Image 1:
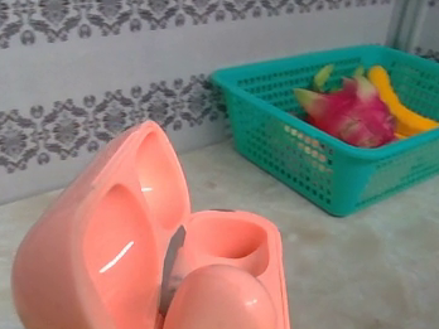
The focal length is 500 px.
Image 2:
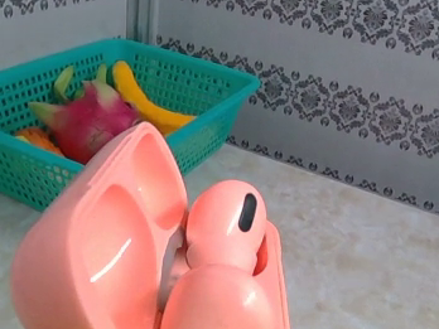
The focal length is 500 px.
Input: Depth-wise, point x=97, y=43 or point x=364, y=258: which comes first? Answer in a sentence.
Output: Point x=97, y=43 and point x=364, y=258 differ in depth, and the closer of them is point x=364, y=258.
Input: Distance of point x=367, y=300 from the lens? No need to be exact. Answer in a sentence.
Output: The camera sees point x=367, y=300 at a depth of 49 centimeters.
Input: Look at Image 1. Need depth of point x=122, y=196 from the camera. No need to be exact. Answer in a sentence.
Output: Along the camera's viewing axis, point x=122, y=196 is 8 centimeters out.
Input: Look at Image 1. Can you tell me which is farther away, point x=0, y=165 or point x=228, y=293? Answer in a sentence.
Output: Of point x=0, y=165 and point x=228, y=293, the more remote from the camera is point x=0, y=165.
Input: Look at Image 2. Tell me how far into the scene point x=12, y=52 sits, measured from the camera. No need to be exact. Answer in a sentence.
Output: Relative to the camera, point x=12, y=52 sits at a depth of 62 centimeters.
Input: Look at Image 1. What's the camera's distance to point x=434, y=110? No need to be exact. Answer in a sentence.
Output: The estimated depth of point x=434, y=110 from the camera is 75 centimeters.
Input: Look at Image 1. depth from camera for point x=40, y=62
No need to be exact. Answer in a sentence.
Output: Point x=40, y=62 is at a depth of 50 centimeters.
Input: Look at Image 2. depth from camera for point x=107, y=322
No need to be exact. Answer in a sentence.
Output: The photo places point x=107, y=322 at a depth of 5 centimeters.
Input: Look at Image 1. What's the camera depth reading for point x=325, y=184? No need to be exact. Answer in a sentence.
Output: The camera is separated from point x=325, y=184 by 55 centimeters.
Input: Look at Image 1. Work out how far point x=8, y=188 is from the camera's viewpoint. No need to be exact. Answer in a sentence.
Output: The range from the camera to point x=8, y=188 is 54 centimeters.
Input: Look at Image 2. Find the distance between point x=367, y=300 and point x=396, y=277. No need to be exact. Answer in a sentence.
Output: distance from point x=367, y=300 to point x=396, y=277 is roughly 6 centimeters
